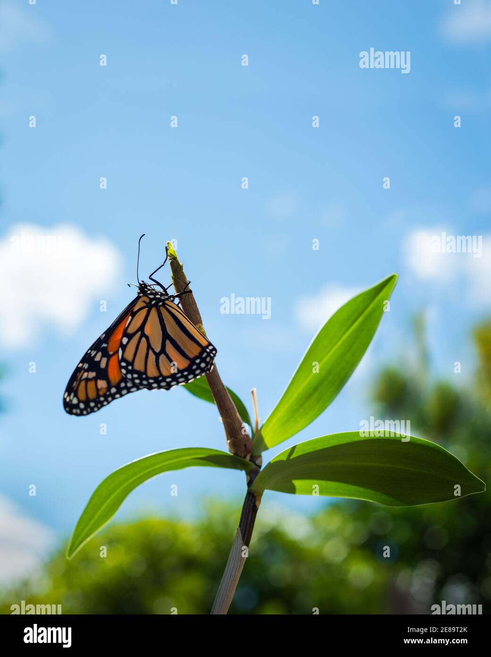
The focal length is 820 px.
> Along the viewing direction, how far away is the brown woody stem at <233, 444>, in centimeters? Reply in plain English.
The brown woody stem at <233, 444> sits 34.1 cm from the camera.
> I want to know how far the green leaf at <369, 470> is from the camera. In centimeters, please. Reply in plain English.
Looking through the camera, the green leaf at <369, 470> is about 33.8 cm away.
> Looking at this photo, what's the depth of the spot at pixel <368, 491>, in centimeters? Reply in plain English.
The spot at pixel <368, 491> appears at a camera distance of 34.6 cm.
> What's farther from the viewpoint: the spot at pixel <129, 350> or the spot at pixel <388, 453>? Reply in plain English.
As for the spot at pixel <129, 350> and the spot at pixel <388, 453>, the farther away is the spot at pixel <129, 350>.
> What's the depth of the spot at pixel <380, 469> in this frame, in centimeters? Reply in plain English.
The camera is separated from the spot at pixel <380, 469> by 33.8 cm.
